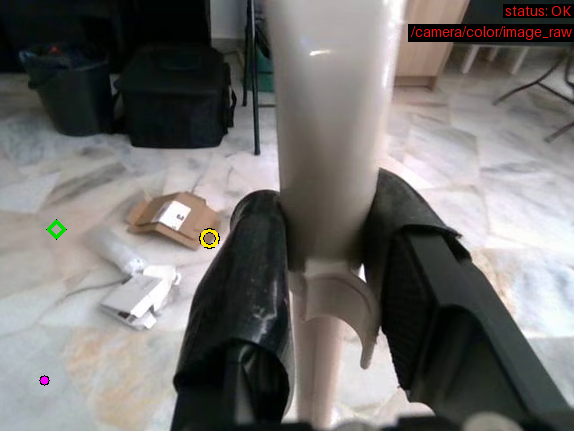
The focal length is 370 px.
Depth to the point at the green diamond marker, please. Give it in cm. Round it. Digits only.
105
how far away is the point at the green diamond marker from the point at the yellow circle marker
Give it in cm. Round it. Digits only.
44
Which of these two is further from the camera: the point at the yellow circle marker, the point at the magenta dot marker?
point at the yellow circle marker
